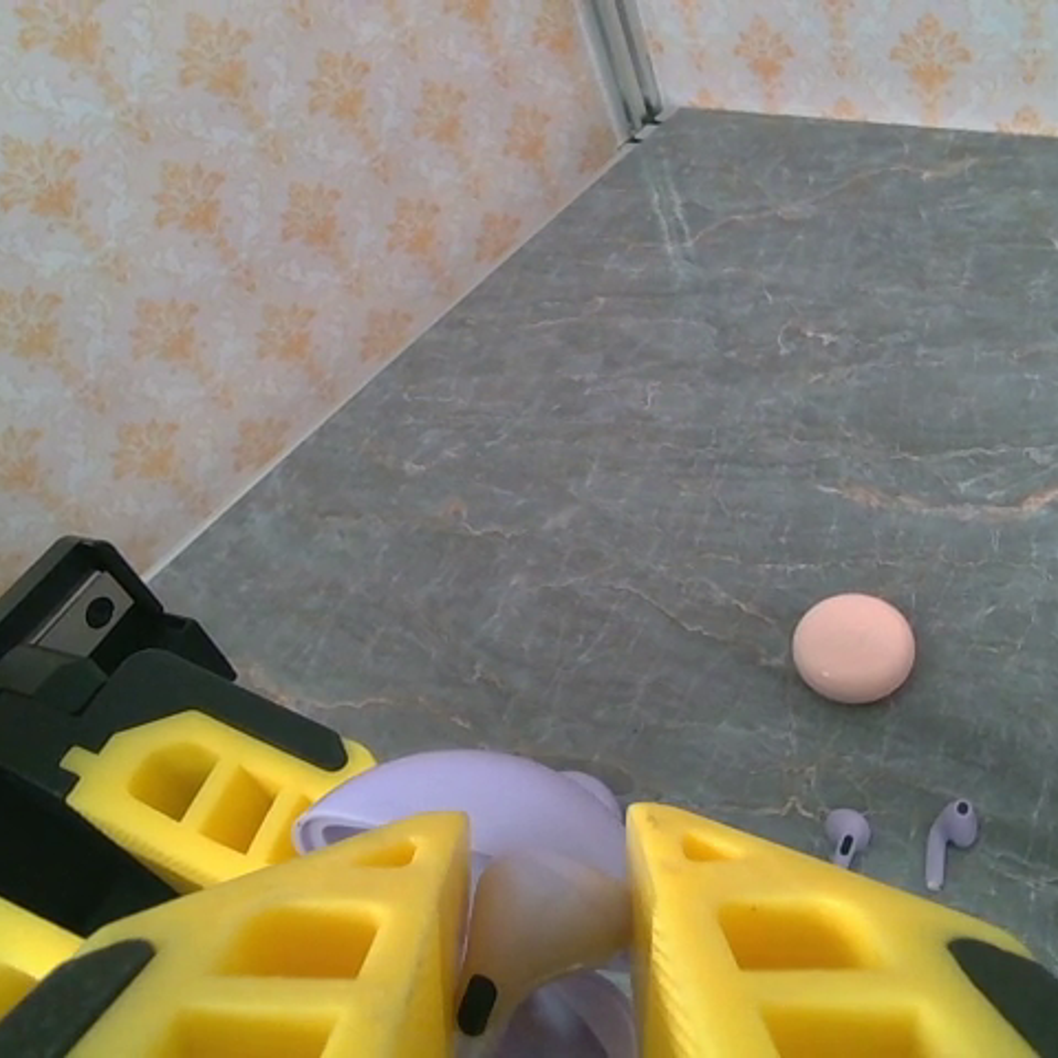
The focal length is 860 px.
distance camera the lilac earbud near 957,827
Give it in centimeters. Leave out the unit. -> 31.0
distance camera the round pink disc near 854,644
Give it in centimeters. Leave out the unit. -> 36.0
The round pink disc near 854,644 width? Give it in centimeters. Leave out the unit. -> 4.8
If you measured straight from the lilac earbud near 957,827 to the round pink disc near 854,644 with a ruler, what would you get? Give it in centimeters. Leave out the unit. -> 8.0
